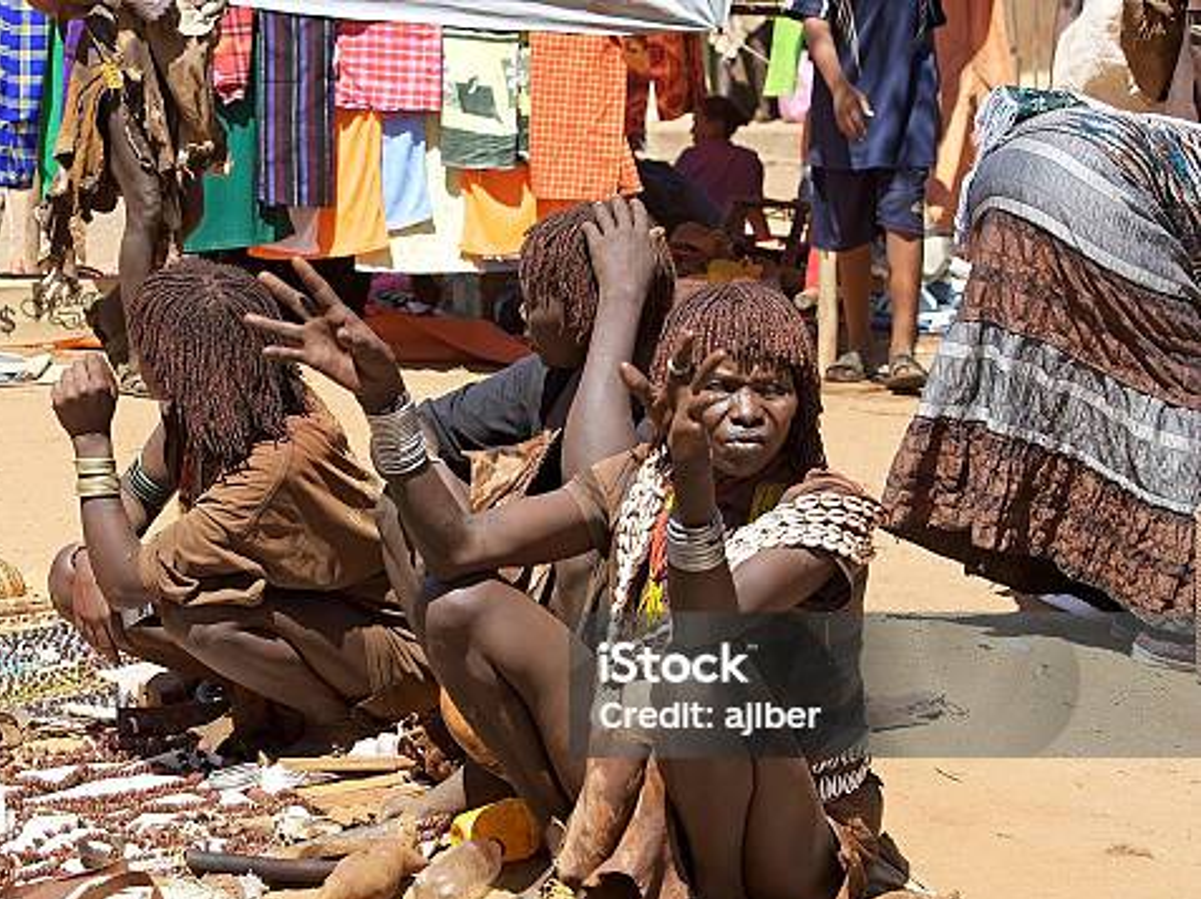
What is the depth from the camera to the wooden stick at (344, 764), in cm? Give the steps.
Edges: (274, 764), (415, 764)
Real span parallel to the image plane ≈ 29.5 cm
Span in pixels = 415 − 274 = 141 px
Focal length ≈ 2510 px
Distance = focal length × real span ÷ span in pixels = 2510 × 29.5 ÷ 141 = 525.1 cm
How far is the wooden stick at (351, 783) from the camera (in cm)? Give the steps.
Edges: (294, 792), (407, 778)
Real span parallel to the image plane ≈ 23.7 cm
Span in pixels = √((407 − 294)² + (792 − 778)²) = 114 px
Distance = focal length × real span ÷ span in pixels = 2510 × 23.7 ÷ 114 = 521.8 cm
